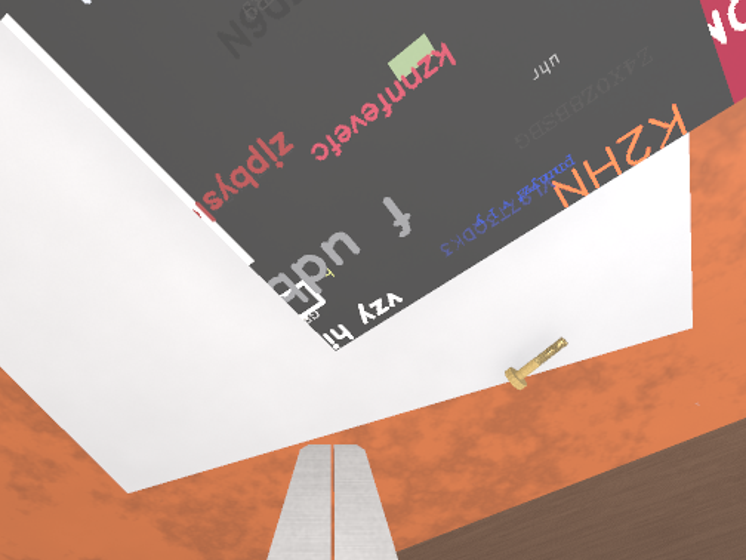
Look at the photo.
Operator: how far sideways is the bolt at x=533, y=363 from the tool tip
Use centimetres.
Robot: 8.2 centimeters to the right
Operator: What is the projected distance from the fingertips to the bolt at x=533, y=363 along the approach direction in centimetres?
Robot: around 9.3 centimeters
Operator: How far does the TCP still need to travel forward to reach the level of point x=5, y=77 in centimetres?
Robot: around 9.4 centimeters
Operator: Point x=5, y=77: left or right of the hand?
Robot: left
Operator: Point x=561, y=460 is the target. How far do I shift sideways and vertically to align in centimetres?
Robot: 11.4 centimeters to the right / 12.5 centimeters down
Operator: How far past the fingertips, in the pointing direction, is point x=721, y=368 in centimetres?
Robot: around 10.3 centimeters
Operator: How far up or down in the gripper frame must the TCP shift to be aligned with point x=5, y=77 in centimetres?
Robot: 5.2 centimeters up
